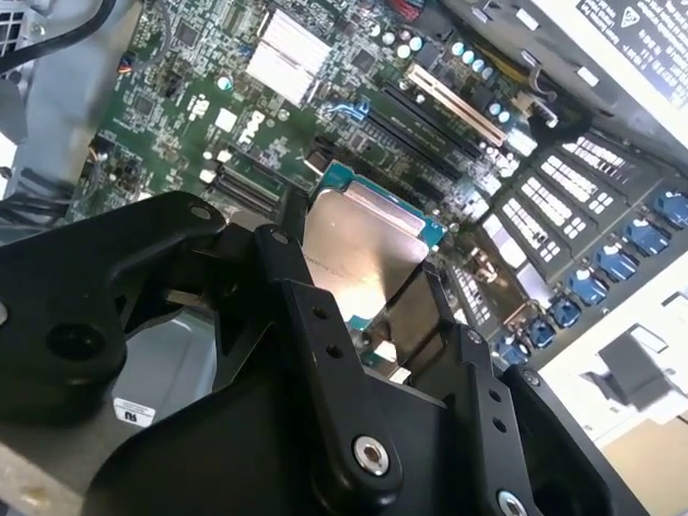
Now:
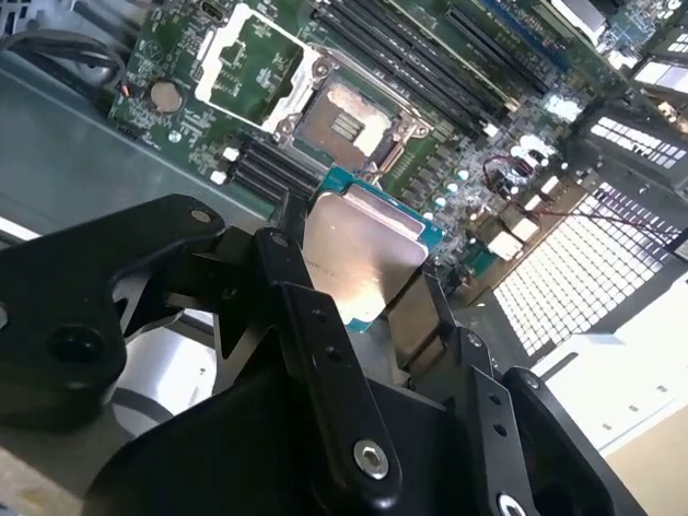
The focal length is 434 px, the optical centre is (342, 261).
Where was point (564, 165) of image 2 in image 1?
hidden
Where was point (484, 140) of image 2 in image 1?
hidden
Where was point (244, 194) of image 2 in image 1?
hidden
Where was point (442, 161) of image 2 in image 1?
hidden
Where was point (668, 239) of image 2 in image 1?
hidden
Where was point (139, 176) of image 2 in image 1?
hidden
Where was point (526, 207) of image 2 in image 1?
hidden
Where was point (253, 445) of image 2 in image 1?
on the gripper
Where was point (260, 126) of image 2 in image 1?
hidden
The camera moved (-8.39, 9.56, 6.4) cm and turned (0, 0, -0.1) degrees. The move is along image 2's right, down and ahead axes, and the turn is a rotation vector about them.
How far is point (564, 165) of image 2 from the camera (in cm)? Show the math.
Same point in image 1: hidden, so can't triangulate
Estimated depth: about 31.7 cm
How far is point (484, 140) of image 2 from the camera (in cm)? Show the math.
Same point in image 1: hidden, so can't triangulate
Estimated depth: about 31.7 cm
